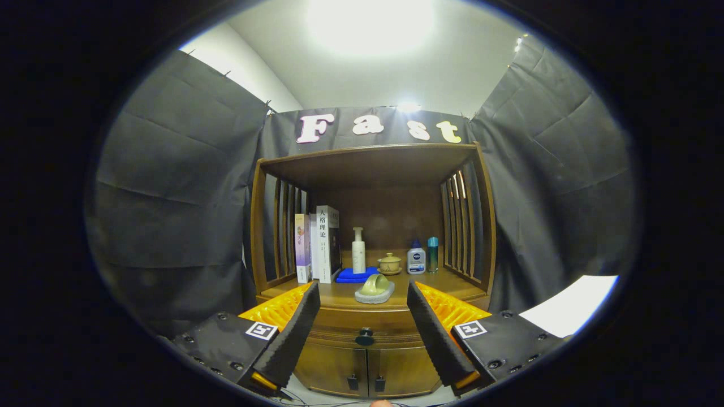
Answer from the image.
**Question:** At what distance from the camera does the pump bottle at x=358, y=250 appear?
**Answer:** 23.3 in

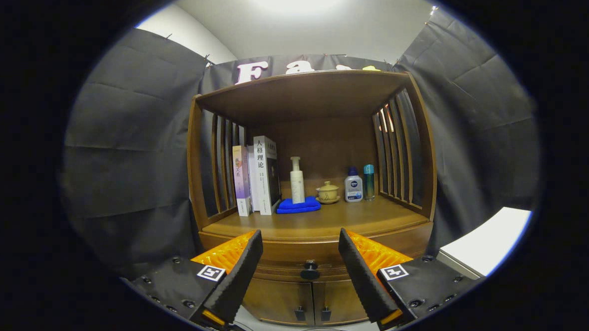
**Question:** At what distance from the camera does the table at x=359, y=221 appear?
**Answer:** 13.7 in

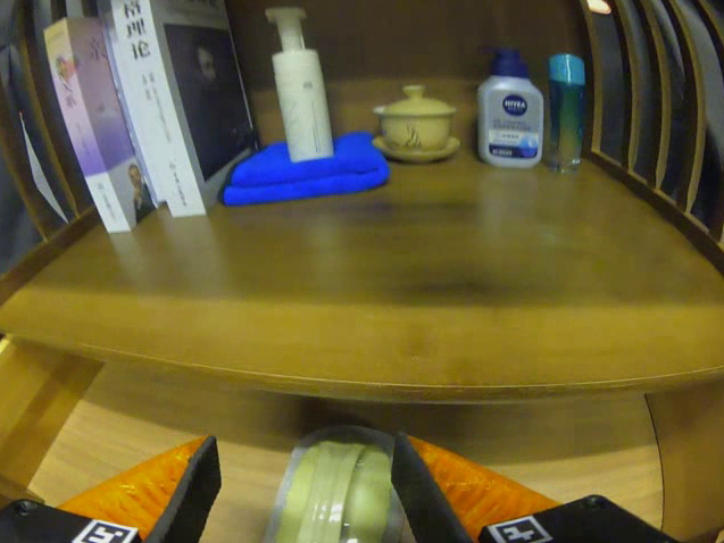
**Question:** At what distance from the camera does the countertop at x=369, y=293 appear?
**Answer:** 7.0 in

